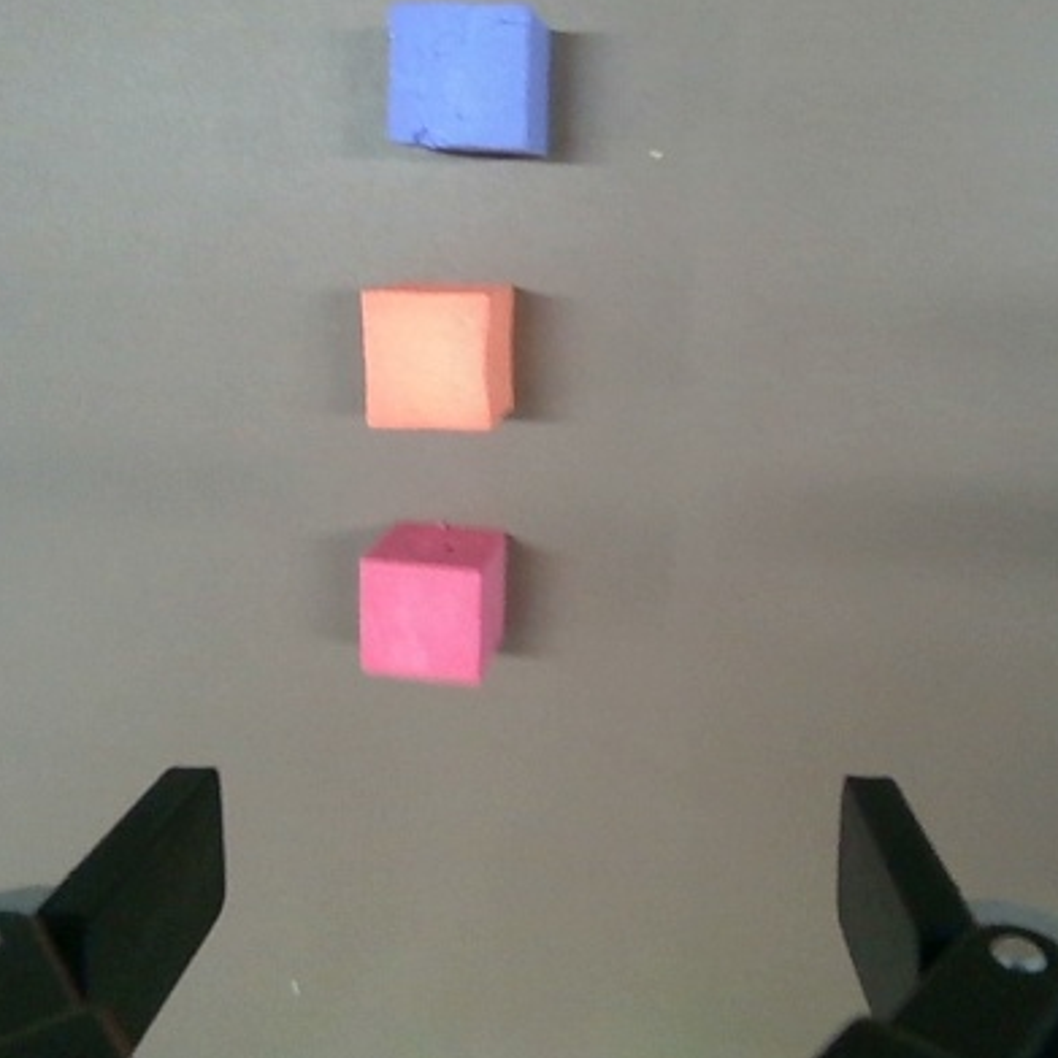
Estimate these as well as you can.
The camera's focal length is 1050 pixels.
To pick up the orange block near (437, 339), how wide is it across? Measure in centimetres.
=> 6.7 cm
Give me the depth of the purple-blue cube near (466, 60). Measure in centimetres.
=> 44.6 cm
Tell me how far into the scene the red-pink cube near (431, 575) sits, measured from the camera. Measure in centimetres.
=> 50.1 cm
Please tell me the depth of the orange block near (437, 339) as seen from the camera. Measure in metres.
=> 0.471 m
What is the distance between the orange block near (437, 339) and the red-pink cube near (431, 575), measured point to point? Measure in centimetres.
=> 11.4 cm
